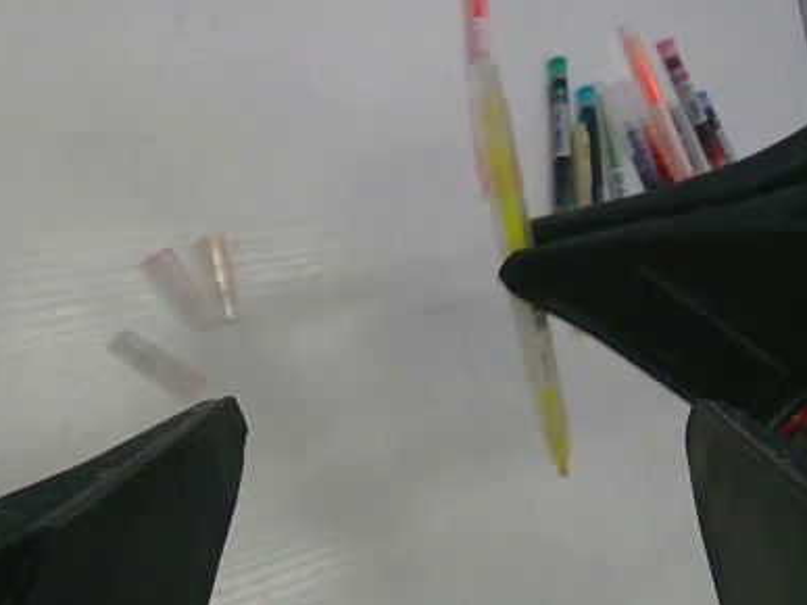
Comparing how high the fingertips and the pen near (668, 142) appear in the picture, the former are lower.
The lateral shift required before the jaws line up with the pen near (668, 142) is 0.114 metres to the right.
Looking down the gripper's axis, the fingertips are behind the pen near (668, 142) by 0.326 metres.
